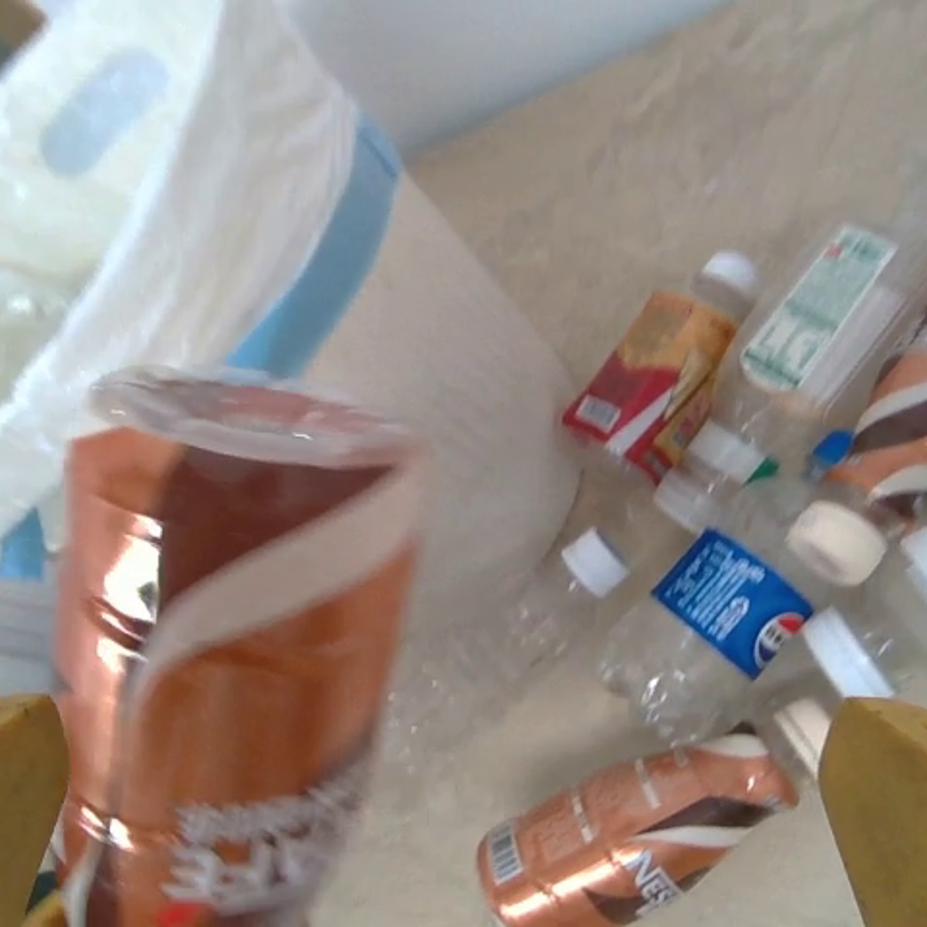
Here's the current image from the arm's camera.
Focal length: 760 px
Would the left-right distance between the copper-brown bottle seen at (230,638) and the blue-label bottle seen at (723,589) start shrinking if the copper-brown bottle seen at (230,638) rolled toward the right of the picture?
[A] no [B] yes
B
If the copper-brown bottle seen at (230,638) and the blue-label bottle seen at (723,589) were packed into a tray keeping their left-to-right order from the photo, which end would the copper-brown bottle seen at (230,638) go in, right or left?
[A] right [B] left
B
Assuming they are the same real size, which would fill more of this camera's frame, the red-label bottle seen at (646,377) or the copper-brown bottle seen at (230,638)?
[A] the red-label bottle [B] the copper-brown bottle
B
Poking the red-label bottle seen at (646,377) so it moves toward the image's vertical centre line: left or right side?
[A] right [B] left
A
